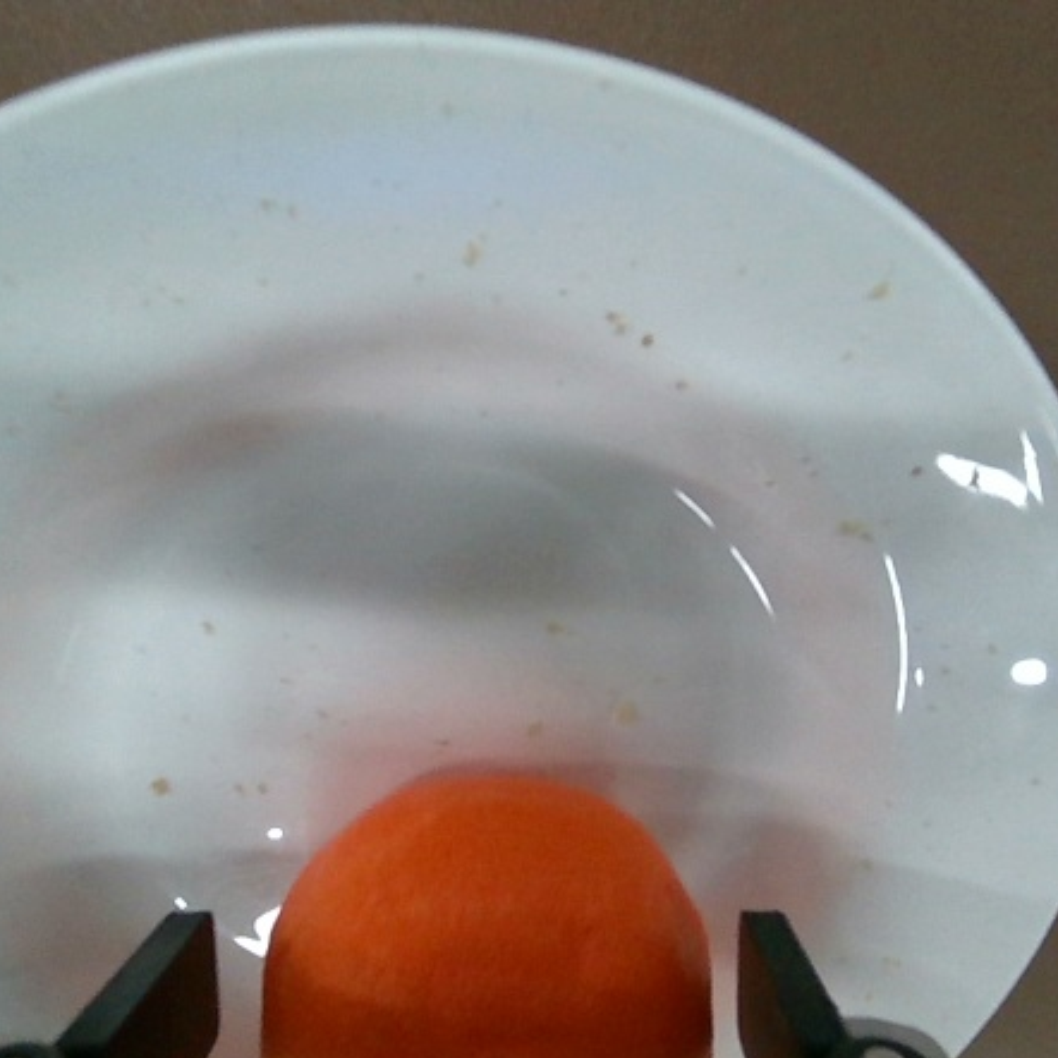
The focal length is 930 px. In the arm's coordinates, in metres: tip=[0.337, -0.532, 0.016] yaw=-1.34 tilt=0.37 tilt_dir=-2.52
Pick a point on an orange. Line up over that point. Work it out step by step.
Orange: at (489, 968)
Where the gripper would land: (468, 858)
Gap right in the picture: about 0.000 m
Gap up in the picture: about 0.022 m, after correcting for the viewing angle (in raw pixels, the point is below the landing spot)
Picture right, in the arm's axes = (cos(yaw), sin(yaw)) = (cos(-1.34), sin(-1.34)) = (0.229, -0.973)
Picture up, in the arm's axes = (-sin(yaw), cos(yaw)) = (0.973, 0.229)
Move = gap right * picture right + gap up * picture up = 0.000 * (0.229, -0.973) + 0.022 * (0.973, 0.229) = (0.021, 0.005) m
Goal = tip + move = (0.337, -0.532) + (0.021, 0.005) = (0.358, -0.527) m
Length of the move = sqrt(0.021^2 + 0.005^2) = 0.022 m
Already lined up (within 0.02 m)? 0.022 >= 0.02, so no
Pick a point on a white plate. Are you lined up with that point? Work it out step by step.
White plate: at (281, 424)
Where the gripper would land: (468, 858)
Gap right in the picture: about -0.025 m
Gap up in the picture: about 0.088 m
Picture right, in the arm's axes = (cos(yaw), sin(yaw)) = (cos(-1.34), sin(-1.34)) = (0.229, -0.973)
Picture up, in the arm's axes = (-sin(yaw), cos(yaw)) = (0.973, 0.229)
Move = gap right * picture right + gap up * picture up = -0.025 * (0.229, -0.973) + 0.088 * (0.973, 0.229) = (0.080, 0.044) m
Goal = tip + move = (0.337, -0.532) + (0.080, 0.044) = (0.417, -0.488) m
Length of the move = sqrt(0.080^2 + 0.044^2) = 0.091 m
Lined up (within 0.02 m)? 0.091 >= 0.02, so no
